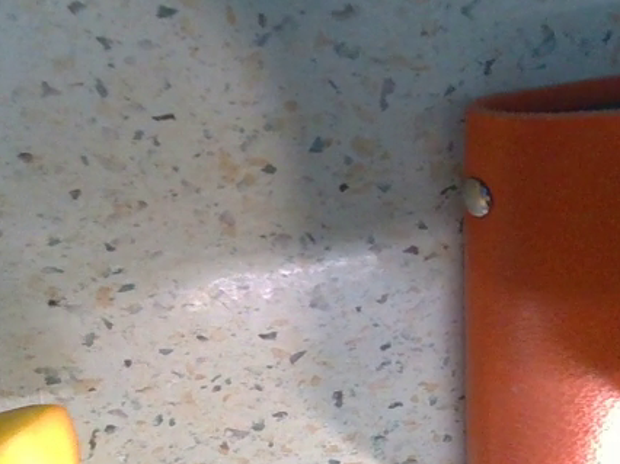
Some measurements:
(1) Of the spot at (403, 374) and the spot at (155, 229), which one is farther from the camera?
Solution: The spot at (403, 374) lies farther out.
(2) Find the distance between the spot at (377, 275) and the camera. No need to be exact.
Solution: Close to 105 mm.
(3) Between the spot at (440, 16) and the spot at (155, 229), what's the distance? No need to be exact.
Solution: ~57 mm
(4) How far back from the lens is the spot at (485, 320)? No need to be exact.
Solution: The camera is 100 mm from the spot at (485, 320).
